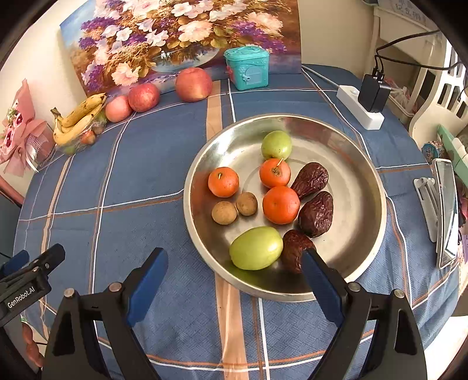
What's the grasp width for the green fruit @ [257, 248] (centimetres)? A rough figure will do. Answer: 5 cm
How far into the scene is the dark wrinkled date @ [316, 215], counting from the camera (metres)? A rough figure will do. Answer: 0.16 m
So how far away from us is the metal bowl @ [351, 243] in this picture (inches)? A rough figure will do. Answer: 6 in
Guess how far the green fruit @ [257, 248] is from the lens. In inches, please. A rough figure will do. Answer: 6 in
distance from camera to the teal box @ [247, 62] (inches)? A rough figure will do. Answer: 10 in
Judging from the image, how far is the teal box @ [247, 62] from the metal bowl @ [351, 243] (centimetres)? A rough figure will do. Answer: 34 cm
